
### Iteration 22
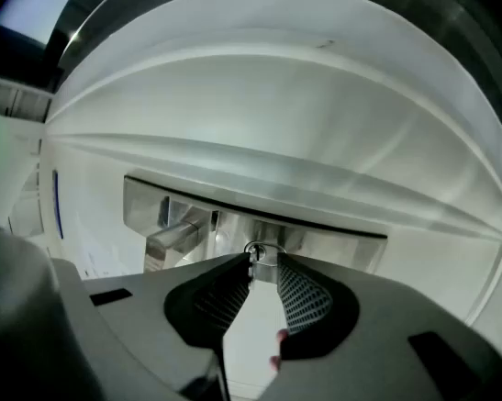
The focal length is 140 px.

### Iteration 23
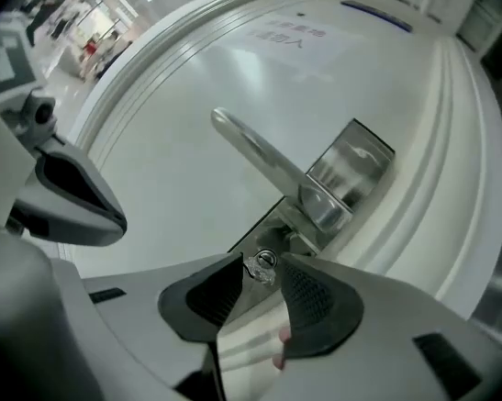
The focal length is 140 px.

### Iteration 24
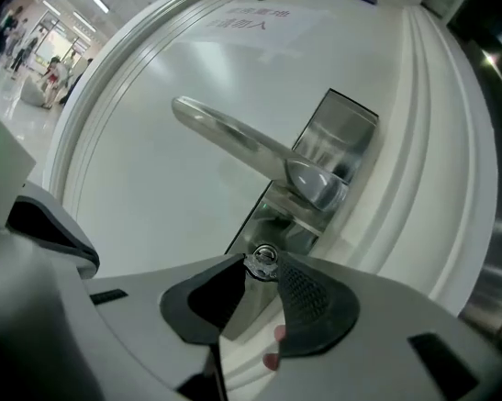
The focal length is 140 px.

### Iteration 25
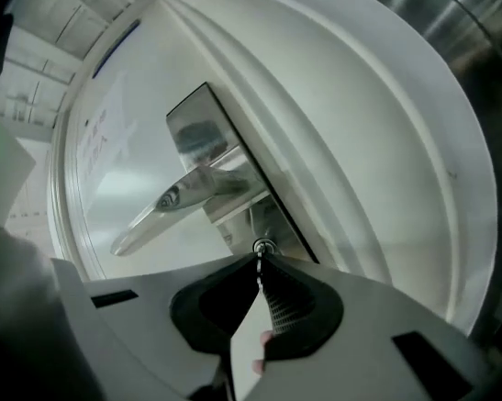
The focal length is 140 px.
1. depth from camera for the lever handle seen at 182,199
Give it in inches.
3.1 in.
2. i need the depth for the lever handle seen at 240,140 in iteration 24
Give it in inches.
2.9 in.
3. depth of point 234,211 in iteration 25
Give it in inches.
5.2 in.
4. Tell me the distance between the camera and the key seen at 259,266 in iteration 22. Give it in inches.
5.2 in.
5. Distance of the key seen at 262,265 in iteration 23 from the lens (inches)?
5.6 in.
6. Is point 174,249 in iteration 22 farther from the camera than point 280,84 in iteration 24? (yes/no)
No.
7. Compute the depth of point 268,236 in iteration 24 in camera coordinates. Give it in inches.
5.0 in.
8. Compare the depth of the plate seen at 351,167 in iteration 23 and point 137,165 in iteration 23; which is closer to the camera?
The plate seen at 351,167 in iteration 23.
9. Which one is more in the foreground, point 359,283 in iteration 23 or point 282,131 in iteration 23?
Point 359,283 in iteration 23.
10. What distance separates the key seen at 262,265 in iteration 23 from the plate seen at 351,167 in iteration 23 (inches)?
5.7 in.
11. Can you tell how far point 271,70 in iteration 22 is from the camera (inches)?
2.6 in.
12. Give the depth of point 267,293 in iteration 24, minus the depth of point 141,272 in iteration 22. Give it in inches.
-2.1 in.
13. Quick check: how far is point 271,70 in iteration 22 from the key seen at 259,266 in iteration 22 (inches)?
6.4 in.
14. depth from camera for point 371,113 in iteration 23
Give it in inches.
4.9 in.
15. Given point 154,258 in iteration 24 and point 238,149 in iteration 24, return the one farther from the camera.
Point 154,258 in iteration 24.
